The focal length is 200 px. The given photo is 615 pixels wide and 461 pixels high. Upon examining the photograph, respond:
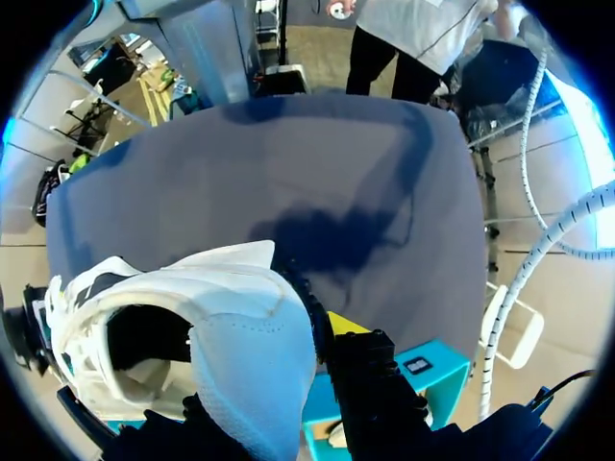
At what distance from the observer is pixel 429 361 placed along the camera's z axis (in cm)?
32.5

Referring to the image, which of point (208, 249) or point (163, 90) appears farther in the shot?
point (163, 90)

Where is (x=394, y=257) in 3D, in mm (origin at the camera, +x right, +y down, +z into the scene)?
(188, 47, 401)

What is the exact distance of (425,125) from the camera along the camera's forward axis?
0.42 m

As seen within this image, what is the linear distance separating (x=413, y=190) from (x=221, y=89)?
0.76 metres

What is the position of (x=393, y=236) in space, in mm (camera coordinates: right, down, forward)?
(185, 3, 402)

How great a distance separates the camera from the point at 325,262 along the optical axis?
1.269 feet

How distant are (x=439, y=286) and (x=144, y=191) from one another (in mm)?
742

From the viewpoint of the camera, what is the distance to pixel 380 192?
0.40 m

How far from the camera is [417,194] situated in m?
0.41

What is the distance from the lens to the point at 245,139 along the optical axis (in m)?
0.38

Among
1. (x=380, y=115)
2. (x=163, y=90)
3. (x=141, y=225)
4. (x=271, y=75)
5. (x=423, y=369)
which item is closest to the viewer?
(x=423, y=369)

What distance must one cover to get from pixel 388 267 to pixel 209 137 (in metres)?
0.48

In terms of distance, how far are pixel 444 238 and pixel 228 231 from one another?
49.1 cm

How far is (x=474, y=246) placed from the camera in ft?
1.40

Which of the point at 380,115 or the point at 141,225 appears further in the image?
the point at 380,115

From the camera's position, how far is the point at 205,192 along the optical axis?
37.0cm

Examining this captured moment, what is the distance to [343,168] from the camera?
0.40 m

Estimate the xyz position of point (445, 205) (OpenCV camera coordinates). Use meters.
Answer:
(0.350, -0.077, 0.419)

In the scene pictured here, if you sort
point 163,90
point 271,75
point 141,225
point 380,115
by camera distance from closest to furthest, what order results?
point 141,225 → point 380,115 → point 271,75 → point 163,90

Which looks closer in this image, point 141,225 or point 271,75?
point 141,225

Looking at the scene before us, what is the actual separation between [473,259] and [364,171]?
0.40 m

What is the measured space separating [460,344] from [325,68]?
1.87 meters
